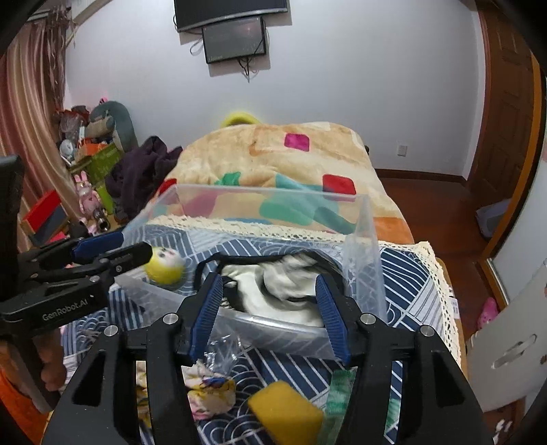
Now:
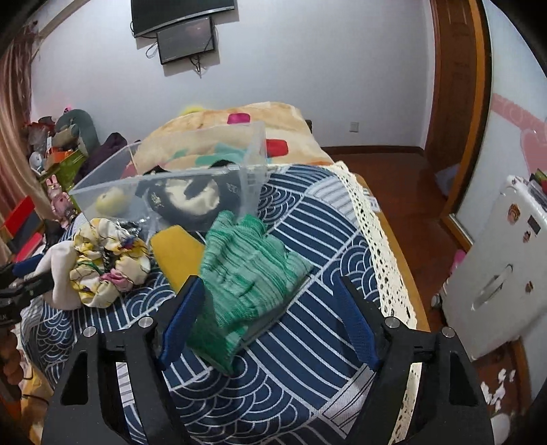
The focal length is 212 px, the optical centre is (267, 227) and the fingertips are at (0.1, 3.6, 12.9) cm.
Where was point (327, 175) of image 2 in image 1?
[424, 278]
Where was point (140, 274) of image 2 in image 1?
[225, 408]
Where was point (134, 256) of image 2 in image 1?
[220, 392]
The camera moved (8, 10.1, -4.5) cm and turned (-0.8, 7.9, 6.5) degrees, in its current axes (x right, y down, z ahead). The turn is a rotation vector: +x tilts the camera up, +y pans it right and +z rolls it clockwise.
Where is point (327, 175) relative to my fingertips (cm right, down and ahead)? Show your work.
Match in image 1: (424, 278)
Lens distortion: too large to triangulate
Depth ≈ 26.1 cm
Right of the camera ≈ 7.7 cm
Down from the camera ≈ -6.7 cm
Offset = (right, down, depth) - fingertips = (7.7, -6.7, 26.1) - (0.1, 3.6, 12.9) = (7.6, -10.3, 13.2) cm
Would closing now pinch that exact spot? no
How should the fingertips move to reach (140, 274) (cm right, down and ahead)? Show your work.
Match in image 1: (225, 408)
Lens distortion: too large to triangulate
Depth ≈ 16.0 cm
Right of the camera ≈ -11.3 cm
Down from the camera ≈ 4.1 cm
Offset = (right, down, depth) - fingertips = (-11.3, 4.1, 16.0) - (0.1, 3.6, 12.9) = (-11.4, 0.5, 3.1) cm
Would closing now pinch that exact spot? no
